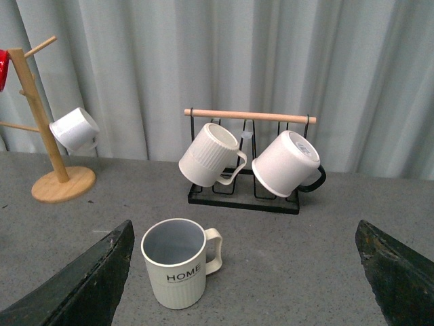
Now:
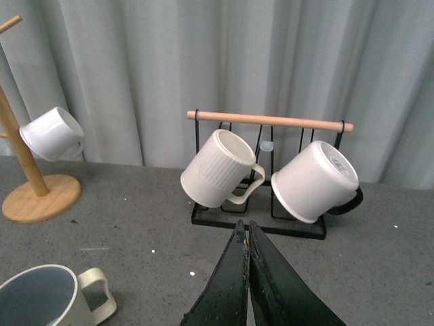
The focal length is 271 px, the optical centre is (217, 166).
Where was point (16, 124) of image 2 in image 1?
[47, 120]
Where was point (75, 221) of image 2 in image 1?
[92, 201]
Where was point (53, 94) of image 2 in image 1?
[74, 98]
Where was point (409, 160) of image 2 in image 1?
[376, 152]
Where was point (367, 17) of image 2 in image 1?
[330, 33]
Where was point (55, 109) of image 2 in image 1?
[78, 108]
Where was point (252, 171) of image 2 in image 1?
[238, 158]
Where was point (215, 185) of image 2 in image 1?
[206, 166]
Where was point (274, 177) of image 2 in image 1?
[254, 161]
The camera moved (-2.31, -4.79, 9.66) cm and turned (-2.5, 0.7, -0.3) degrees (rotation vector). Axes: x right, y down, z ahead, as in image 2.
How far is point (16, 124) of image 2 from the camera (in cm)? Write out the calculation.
Same point in image 1: (47, 120)
Lens distortion: small
Corrected for the turn = (47, 120) rotated by (2.5, -0.7, 0.3) degrees = (41, 106)
Disparity in x = 41 - 16 = 25 px
Pixels from centre = 41 - 217 = -176 px
Depth = (focal length * move right - pixels from centre * move ahead) / disparity = (271 * (-2.31) - (-176) * 9.66) / 25 = (-626.01 - (-1700.16)) / 25 = 1074.15 / 25 = 43.0 cm
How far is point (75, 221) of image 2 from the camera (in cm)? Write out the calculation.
Same point in image 1: (92, 201)
Lens distortion: small
Corrected for the turn = (92, 201) rotated by (2.5, -0.7, 0.3) degrees = (88, 189)
Disparity in y = 189 - 221 = -32 px
Pixels from centre = 189 - 166 = 23 px
Depth = (focal length * move down - pixels from centre * move ahead) / disparity = (271 * (-4.79) - 23 * 9.66) / (-32) = (-1298.09 - 222.18) / (-32) = -1520.27 / (-32) = 47.5 cm
